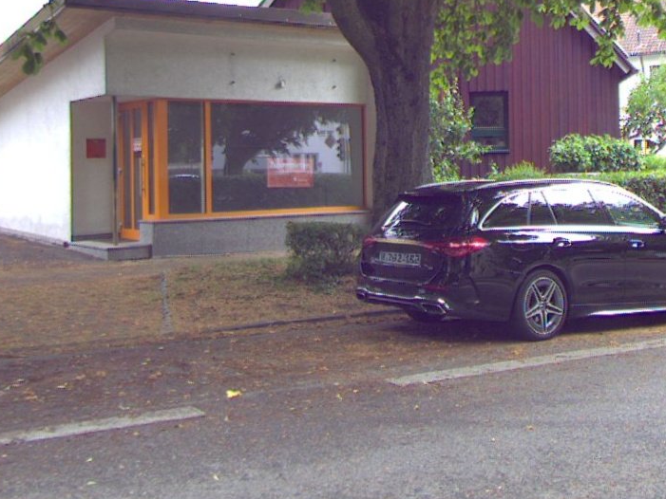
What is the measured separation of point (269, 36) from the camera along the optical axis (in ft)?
52.2

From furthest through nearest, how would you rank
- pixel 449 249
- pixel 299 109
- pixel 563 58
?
pixel 563 58 → pixel 299 109 → pixel 449 249

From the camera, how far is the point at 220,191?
70.6 feet

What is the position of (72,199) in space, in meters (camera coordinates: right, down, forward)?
(-4.48, -0.83, 16.00)

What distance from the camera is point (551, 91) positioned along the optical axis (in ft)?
70.5

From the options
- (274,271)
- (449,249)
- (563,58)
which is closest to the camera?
(449,249)

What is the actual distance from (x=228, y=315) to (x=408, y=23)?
13.9 feet

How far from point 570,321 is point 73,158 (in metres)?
9.73

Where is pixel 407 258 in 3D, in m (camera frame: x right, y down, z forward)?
(0.68, 0.07, 8.68)

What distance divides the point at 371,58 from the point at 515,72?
36.5 ft

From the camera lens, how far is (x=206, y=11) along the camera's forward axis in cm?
1477

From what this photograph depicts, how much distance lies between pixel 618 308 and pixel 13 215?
12.4 meters

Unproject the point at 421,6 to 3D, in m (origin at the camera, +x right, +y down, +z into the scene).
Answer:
(1.08, -2.89, 11.36)

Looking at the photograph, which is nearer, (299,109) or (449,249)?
(449,249)

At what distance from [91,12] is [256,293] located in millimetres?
6374

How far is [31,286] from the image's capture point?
10978 mm

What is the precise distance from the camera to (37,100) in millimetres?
16945

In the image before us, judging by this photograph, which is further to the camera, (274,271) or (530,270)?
(274,271)

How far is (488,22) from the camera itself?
12.5 metres

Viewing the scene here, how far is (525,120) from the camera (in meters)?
21.7

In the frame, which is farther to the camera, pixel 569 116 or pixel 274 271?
pixel 569 116

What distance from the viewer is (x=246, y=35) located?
1569 cm

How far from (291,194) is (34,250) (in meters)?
6.04
